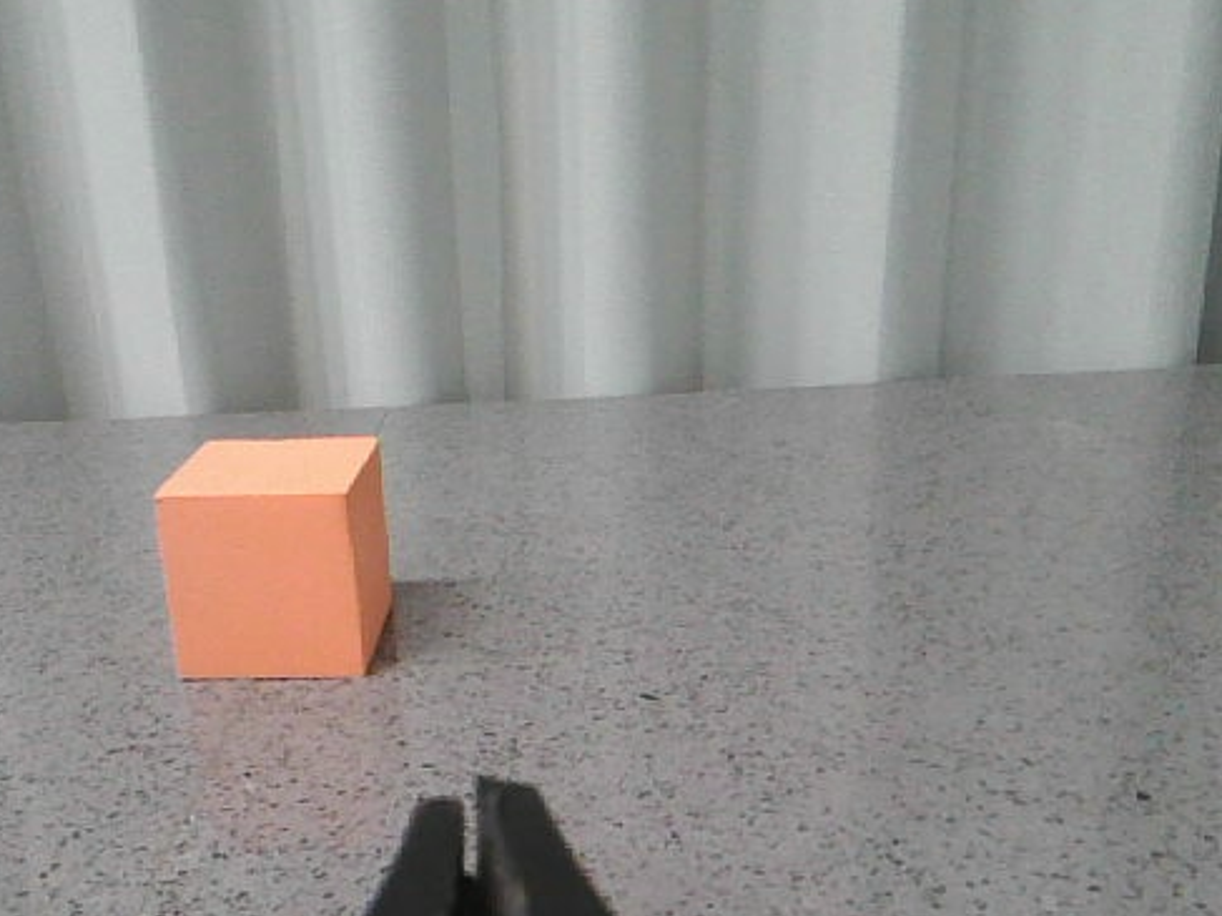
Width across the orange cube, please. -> around 7.4 cm
